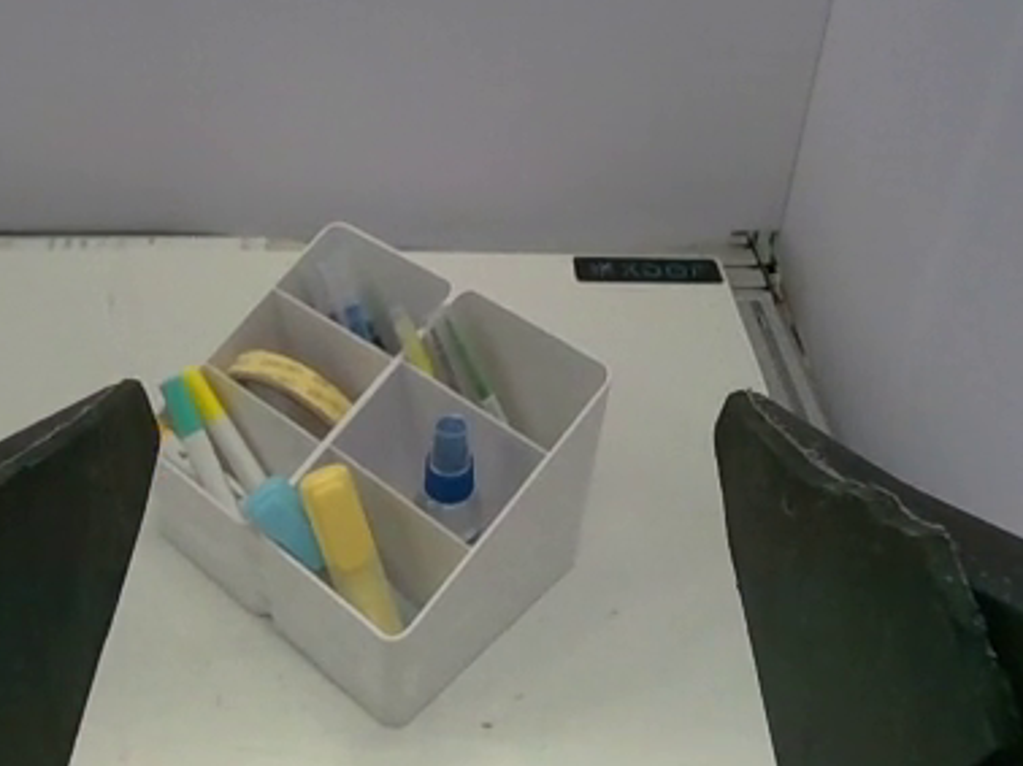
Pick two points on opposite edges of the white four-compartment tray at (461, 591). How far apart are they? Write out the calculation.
Real size ≈ 21.3 cm
Edge pixels: (237, 329), (545, 589)
Size in the image = √((545 − 237)² + (589 − 329)²) = 403 px
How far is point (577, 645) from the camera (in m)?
0.53
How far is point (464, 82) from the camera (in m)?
0.78
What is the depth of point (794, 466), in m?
0.12
